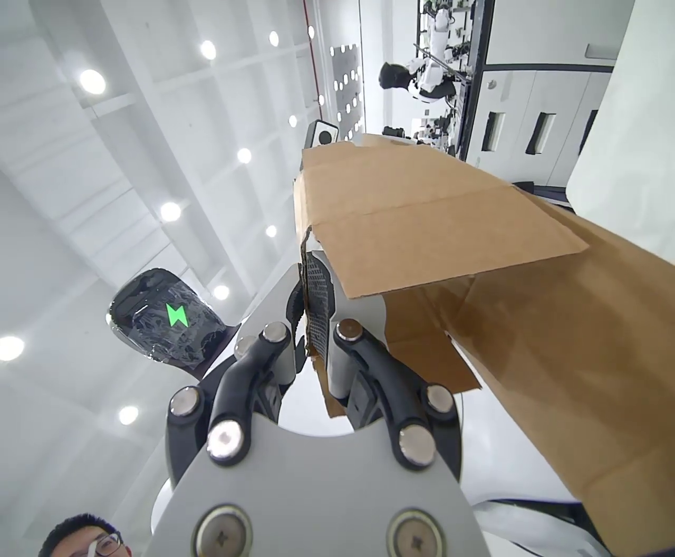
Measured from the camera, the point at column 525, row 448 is 0.34 m away.
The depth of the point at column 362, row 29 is 4.96 m.
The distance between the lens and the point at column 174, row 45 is 2.95 m.
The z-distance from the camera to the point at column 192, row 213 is 3.60 m.
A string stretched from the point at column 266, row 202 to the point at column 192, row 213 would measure 1.75 m.
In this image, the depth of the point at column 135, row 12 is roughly 2.46 m.
